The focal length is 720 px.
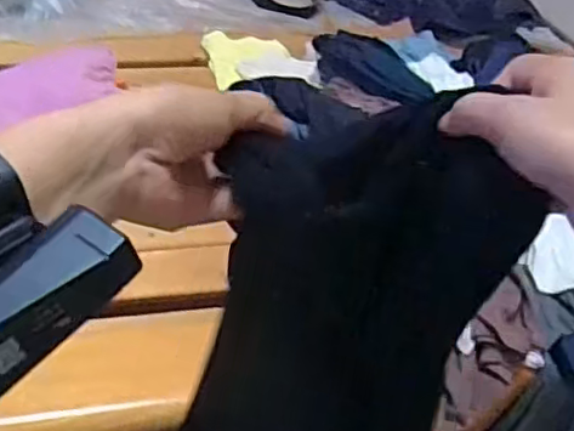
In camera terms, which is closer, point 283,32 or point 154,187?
point 154,187

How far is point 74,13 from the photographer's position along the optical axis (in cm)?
123.0

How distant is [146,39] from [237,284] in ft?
2.084

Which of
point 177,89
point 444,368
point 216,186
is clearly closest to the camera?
point 177,89

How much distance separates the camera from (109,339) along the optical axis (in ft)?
2.715

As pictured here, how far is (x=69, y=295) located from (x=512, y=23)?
1384 mm

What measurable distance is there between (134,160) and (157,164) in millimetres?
13

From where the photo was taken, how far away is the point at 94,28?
1.224 metres

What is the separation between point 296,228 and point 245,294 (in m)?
0.086

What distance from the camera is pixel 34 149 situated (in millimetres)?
275

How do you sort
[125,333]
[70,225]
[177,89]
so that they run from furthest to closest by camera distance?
[125,333] > [177,89] > [70,225]

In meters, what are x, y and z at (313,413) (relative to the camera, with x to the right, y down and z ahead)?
(0.025, 0.199, 0.745)

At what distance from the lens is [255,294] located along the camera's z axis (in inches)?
29.40

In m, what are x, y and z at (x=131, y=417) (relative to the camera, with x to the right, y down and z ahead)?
(-0.141, 0.182, 0.645)

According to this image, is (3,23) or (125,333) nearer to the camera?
(125,333)

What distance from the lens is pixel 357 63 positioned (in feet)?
3.601

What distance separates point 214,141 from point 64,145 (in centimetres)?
7.5

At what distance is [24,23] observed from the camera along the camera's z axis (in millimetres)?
1197

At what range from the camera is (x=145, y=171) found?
0.997ft

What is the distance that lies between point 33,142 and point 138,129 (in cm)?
4.4

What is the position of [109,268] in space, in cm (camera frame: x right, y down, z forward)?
(-6.3, 1.9, 25.2)

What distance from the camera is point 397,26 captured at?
138.1 cm

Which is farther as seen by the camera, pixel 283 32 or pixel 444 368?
pixel 283 32
